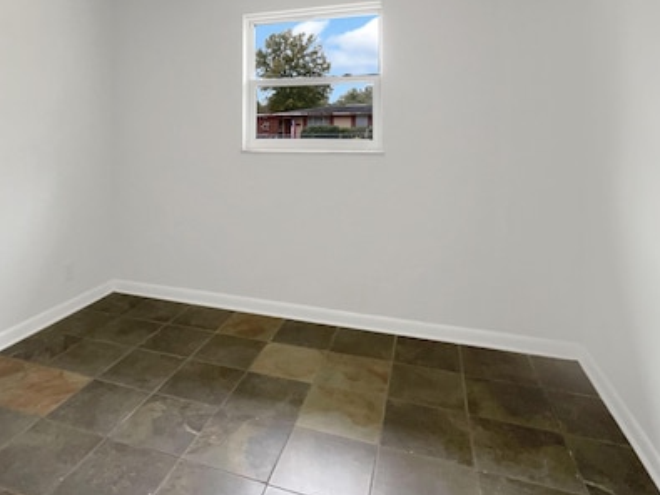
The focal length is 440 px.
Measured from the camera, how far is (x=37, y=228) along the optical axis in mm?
2681

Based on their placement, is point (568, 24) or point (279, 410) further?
point (568, 24)

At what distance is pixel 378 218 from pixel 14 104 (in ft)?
8.02

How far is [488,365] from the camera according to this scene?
9.12ft

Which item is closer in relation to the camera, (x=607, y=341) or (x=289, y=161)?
(x=607, y=341)

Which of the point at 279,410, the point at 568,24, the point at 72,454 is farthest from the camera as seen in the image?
the point at 568,24

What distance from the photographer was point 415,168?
287 centimetres

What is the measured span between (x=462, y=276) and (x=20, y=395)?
259cm

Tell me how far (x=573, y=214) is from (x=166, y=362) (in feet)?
8.19

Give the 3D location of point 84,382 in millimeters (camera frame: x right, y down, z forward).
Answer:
(-1334, 722, 2237)

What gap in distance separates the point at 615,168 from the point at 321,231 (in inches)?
63.6

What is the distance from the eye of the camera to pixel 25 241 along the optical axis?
8.53 feet

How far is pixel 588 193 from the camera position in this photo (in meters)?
2.66

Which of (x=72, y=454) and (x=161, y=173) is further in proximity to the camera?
(x=161, y=173)

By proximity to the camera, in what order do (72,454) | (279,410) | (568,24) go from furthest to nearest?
1. (568,24)
2. (279,410)
3. (72,454)

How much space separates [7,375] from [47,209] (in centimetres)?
112

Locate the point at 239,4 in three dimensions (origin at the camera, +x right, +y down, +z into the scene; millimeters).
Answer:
(-649, -1729, 2886)

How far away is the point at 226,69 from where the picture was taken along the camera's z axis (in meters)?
2.99

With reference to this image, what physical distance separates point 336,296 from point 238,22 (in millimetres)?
2062

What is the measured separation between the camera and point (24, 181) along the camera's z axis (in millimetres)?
2523

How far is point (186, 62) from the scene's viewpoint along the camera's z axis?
9.96 feet

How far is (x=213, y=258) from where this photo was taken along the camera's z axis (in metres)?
3.28

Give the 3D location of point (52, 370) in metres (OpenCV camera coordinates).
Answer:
(-1.58, 0.69, 2.31)
